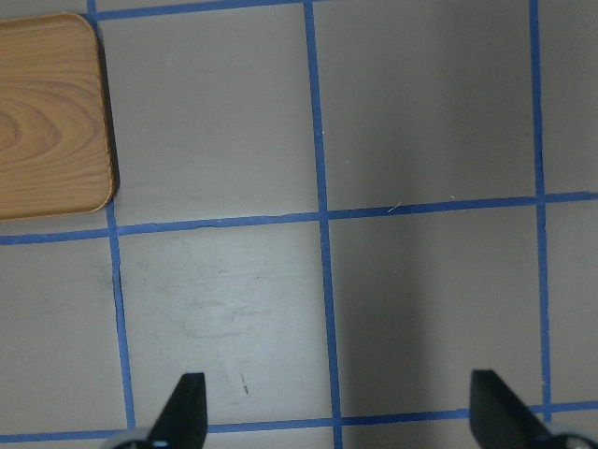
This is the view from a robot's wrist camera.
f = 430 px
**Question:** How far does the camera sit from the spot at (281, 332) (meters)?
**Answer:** ~0.496 meters

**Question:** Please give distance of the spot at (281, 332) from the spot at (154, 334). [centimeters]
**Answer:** ~14.7 centimeters

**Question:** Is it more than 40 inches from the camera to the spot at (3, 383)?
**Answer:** no

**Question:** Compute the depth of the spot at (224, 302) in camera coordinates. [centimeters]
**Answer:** ~49.6 centimeters

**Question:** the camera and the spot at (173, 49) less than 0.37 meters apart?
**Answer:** no

